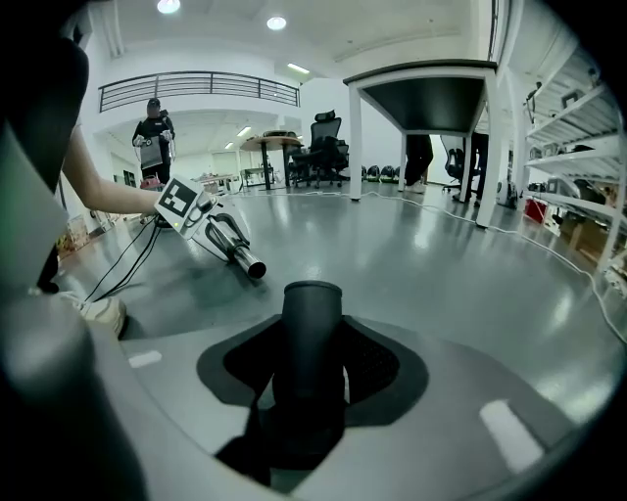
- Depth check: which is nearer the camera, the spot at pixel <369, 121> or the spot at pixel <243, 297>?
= spot at pixel <243, 297>
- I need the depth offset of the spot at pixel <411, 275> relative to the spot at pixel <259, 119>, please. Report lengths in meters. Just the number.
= -3.71
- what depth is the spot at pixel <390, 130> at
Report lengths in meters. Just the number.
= 2.75
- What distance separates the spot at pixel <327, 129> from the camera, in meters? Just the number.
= 1.83
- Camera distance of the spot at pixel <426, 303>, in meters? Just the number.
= 0.18
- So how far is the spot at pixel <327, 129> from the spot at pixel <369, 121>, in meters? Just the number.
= 2.08
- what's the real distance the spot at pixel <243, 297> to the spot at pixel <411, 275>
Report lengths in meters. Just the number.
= 0.30
